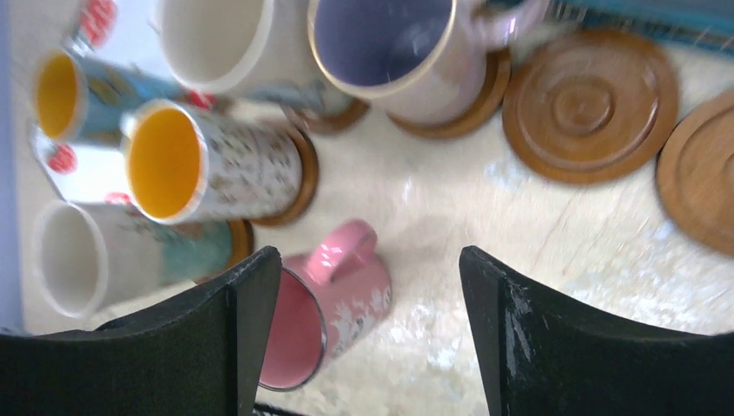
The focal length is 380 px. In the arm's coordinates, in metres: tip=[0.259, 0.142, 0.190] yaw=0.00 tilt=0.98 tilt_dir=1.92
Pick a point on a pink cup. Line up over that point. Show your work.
Pink cup: at (332, 305)
Spot straight below the gripper: (470, 233)
Offset right in the picture: about -0.066 m
Offset up in the picture: about -0.044 m
Picture right, in the arm's axes = (cos(yaw), sin(yaw)) = (cos(0.00), sin(0.00)) = (1.000, 0.000)
Picture up, in the arm's axes = (-sin(yaw), cos(yaw)) = (0.000, 1.000)
Move = offset right * picture right + offset up * picture up = -0.066 * (1.000, 0.000) + (-0.044) * (0.000, 1.000) = (-0.066, -0.044) m
Target = tip + move = (0.259, 0.142) + (-0.066, -0.044) = (0.193, 0.098) m
Length of the move = sqrt((-0.066)^2 + (-0.044)^2) = 0.079 m
Already lined up (within 0.02 m)? 0.079 >= 0.02, so no
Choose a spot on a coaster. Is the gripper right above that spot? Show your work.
Coaster: at (589, 108)
Spot straight below the gripper: (470, 233)
Offset right in the picture: about 0.085 m
Offset up in the picture: about 0.089 m
Picture right, in the arm's axes = (cos(yaw), sin(yaw)) = (cos(0.00), sin(0.00)) = (1.000, 0.000)
Picture up, in the arm's axes = (-sin(yaw), cos(yaw)) = (0.000, 1.000)
Move = offset right * picture right + offset up * picture up = 0.085 * (1.000, 0.000) + 0.089 * (0.000, 1.000) = (0.085, 0.089) m
Target = tip + move = (0.259, 0.142) + (0.085, 0.089) = (0.344, 0.231) m
Length of the move = sqrt(0.085^2 + 0.089^2) = 0.123 m
Lined up (within 0.02 m)? 0.123 >= 0.02, so no
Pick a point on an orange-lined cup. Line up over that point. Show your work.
Orange-lined cup: at (212, 165)
Spot straight below the gripper: (470, 233)
Offset right in the picture: about -0.145 m
Offset up in the picture: about 0.049 m
Picture right, in the arm's axes = (cos(yaw), sin(yaw)) = (cos(0.00), sin(0.00)) = (1.000, 0.000)
Picture up, in the arm's axes = (-sin(yaw), cos(yaw)) = (0.000, 1.000)
Move = offset right * picture right + offset up * picture up = -0.145 * (1.000, 0.000) + 0.049 * (0.000, 1.000) = (-0.145, 0.049) m
Target = tip + move = (0.259, 0.142) + (-0.145, 0.049) = (0.114, 0.191) m
Length of the move = sqrt((-0.145)^2 + 0.049^2) = 0.153 m
Already lined up (within 0.02 m)? 0.153 >= 0.02, so no
